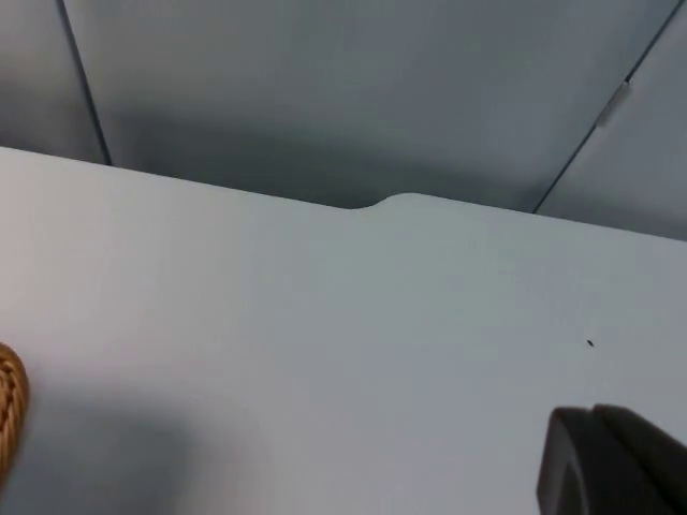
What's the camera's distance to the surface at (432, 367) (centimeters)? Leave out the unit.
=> 49.1
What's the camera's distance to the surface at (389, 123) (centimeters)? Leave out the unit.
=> 54.1
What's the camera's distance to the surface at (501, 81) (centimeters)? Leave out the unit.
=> 48.4
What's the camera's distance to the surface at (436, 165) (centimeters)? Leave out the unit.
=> 57.8
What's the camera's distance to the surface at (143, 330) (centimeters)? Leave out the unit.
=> 47.5
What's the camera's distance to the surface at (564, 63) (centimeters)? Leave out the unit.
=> 46.2
